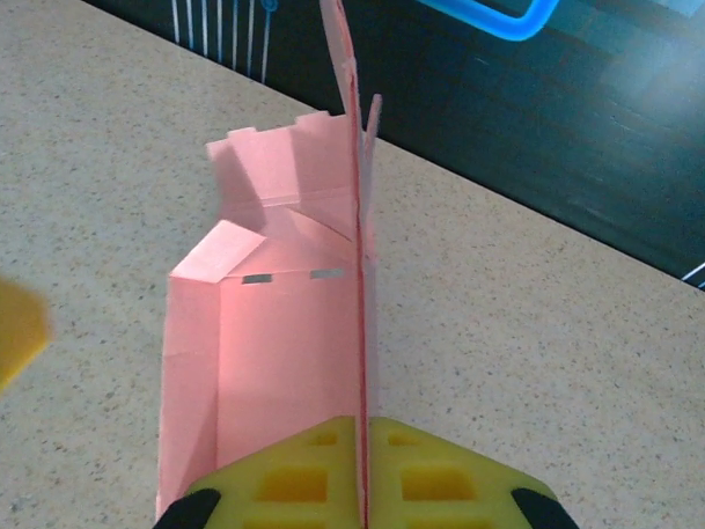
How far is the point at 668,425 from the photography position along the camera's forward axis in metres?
0.37

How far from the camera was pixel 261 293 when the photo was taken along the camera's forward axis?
0.858 feet

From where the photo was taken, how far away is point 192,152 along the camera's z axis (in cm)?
42.7

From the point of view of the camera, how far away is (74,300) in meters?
0.33

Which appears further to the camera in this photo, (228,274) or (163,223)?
(163,223)

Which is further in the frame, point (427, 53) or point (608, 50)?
point (427, 53)

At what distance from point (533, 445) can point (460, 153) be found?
28.8cm

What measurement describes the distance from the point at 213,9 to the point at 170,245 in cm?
26.9

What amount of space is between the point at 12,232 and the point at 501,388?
0.40m

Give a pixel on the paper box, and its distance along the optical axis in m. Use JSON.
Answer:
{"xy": [274, 373], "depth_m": 0.250}

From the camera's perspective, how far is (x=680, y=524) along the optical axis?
0.32 meters

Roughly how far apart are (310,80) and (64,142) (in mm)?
242

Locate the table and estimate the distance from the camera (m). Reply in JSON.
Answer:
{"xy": [541, 373], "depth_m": 0.371}

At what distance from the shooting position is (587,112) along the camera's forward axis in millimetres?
394

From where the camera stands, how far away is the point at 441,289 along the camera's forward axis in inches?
15.65

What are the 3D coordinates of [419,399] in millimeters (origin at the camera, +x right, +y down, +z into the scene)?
(50, 102, 337)

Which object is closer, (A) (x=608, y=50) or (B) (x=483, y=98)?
(A) (x=608, y=50)

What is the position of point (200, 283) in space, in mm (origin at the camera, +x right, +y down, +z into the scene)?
(-87, 11, 260)

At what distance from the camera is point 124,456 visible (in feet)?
0.91
